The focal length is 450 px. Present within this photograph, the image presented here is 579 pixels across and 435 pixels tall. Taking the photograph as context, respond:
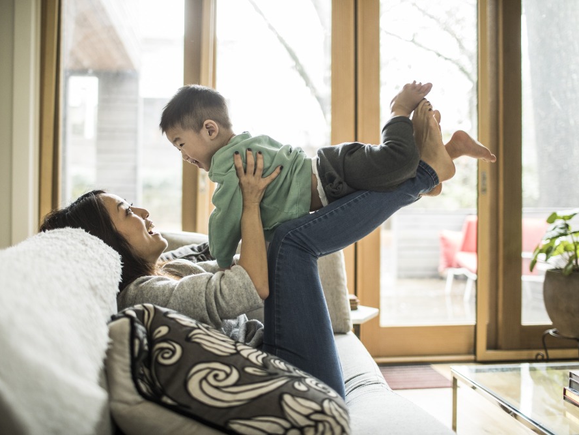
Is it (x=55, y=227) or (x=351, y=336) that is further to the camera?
(x=351, y=336)

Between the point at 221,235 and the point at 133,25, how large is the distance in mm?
2063

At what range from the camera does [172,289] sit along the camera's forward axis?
3.60 feet

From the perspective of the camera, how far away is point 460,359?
9.32ft

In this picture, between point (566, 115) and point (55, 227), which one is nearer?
point (55, 227)

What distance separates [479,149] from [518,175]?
1.61 m

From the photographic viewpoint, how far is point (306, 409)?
2.21ft

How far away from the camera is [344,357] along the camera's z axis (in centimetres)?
144

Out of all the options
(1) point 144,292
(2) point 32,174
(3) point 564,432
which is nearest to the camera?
(1) point 144,292

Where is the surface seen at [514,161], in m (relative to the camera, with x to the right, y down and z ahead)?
(1.42, -0.35, 2.84)

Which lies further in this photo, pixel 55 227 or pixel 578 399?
pixel 578 399

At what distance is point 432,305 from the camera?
3006mm

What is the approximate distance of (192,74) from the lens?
2701 mm

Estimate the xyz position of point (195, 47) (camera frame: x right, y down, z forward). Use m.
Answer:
(-0.56, -1.02, 2.70)

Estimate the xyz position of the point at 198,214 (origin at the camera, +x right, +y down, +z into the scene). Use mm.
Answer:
(-544, -15, 2689)

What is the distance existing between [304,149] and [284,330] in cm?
189

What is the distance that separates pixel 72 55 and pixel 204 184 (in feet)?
3.62

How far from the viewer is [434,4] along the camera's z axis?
9.41 feet

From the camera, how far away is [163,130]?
146cm

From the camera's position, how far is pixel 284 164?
1333 mm

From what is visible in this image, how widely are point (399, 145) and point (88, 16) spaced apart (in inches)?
92.3

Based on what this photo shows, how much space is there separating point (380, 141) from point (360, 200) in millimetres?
1580

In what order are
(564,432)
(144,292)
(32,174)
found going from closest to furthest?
(144,292)
(564,432)
(32,174)
